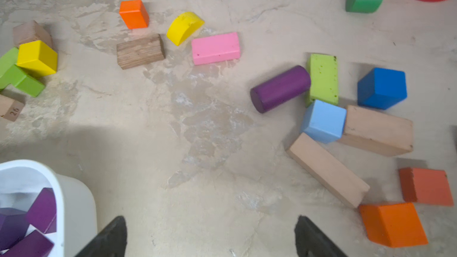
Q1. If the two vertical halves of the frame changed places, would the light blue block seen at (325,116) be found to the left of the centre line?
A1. yes

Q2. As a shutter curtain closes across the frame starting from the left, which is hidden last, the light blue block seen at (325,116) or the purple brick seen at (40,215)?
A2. the light blue block

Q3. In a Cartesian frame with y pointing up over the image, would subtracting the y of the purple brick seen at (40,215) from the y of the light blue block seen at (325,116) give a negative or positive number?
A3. positive

